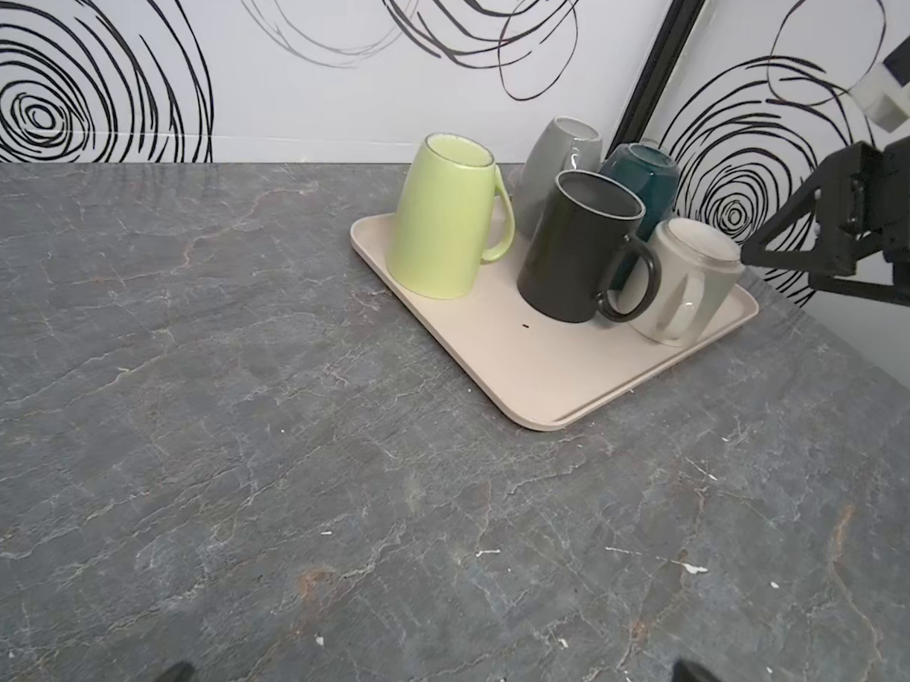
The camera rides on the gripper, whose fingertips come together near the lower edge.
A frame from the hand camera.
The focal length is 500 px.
### State whether the black mug appears left or right of the gripper.
A: left B: right
B

### What distance separates the black mug from the camera?
A: 25 centimetres B: 41 centimetres C: 15 centimetres D: 66 centimetres
B

